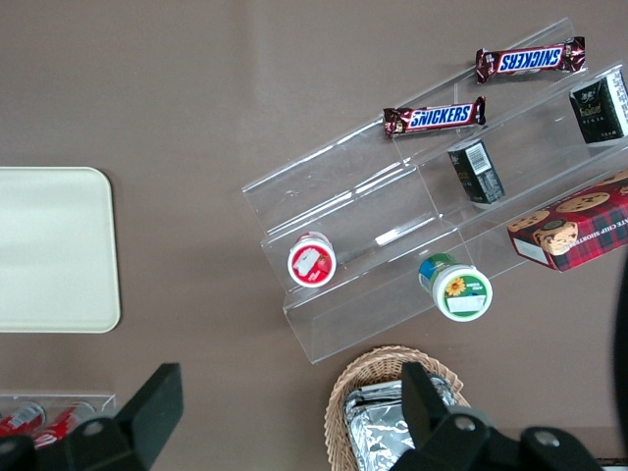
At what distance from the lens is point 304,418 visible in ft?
2.074

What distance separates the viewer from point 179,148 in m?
0.564

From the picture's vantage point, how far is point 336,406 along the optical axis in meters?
0.593

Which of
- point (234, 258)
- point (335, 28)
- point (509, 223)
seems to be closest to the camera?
point (509, 223)

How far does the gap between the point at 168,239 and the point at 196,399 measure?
264mm

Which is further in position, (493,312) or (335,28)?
(493,312)

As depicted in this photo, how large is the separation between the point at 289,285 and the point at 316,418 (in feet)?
0.755

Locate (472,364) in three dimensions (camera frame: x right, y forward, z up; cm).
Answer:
(23.9, 61.4, -20.7)

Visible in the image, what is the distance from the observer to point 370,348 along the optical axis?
61.2 centimetres

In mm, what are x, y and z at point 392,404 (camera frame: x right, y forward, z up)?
(101, 547, -241)

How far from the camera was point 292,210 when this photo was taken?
1.877ft

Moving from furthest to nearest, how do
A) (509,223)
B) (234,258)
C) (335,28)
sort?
1. (234,258)
2. (335,28)
3. (509,223)

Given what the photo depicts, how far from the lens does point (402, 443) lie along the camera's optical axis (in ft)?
1.761

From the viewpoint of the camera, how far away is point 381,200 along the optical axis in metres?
0.569

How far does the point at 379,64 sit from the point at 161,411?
524mm

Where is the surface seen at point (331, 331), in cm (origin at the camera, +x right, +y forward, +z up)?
(1.6, 55.1, -14.0)

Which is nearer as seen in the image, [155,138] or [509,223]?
[509,223]

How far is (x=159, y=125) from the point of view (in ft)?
1.835

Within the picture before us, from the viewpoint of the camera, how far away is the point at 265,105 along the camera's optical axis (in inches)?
21.74

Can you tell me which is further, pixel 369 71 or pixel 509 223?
pixel 369 71

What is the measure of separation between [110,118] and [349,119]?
0.342 metres

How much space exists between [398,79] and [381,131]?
0.074 m

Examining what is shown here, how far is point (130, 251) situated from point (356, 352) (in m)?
0.381
